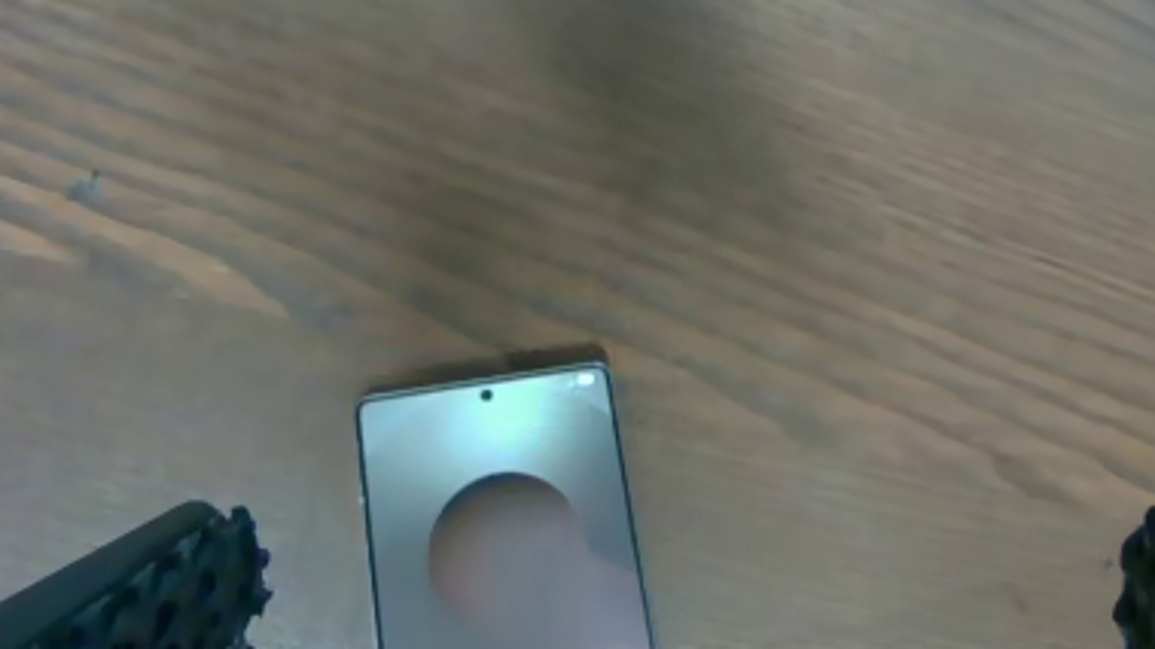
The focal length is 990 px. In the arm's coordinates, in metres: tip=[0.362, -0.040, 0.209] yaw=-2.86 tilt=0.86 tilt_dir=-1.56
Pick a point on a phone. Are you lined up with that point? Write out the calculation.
Phone: pixel (513, 610)
Going straight down, the gripper lands at: (472, 580)
Error right in the picture ≈ 0.012 m
Error up in the picture ≈ -0.008 m
Picture right, in the arm's axes = (cos(yaw), sin(yaw)) = (cos(-2.86), sin(-2.86)) = (-0.961, -0.278)
Picture up, in the arm's axes = (-sin(yaw), cos(yaw)) = (0.278, -0.961)
Move = error right × picture right + error up × picture up = 0.012 × (-0.961, -0.278) + (-0.008) × (0.278, -0.961) = (-0.014, 0.004) m
New position = tip + move = (0.362, -0.040) + (-0.014, 0.004) = (0.348, -0.036) m
Distance to move = √((-0.014)² + 0.004²) = 0.015 m
Lined up (within 0.02 m)? 0.015 < 0.02, so yes
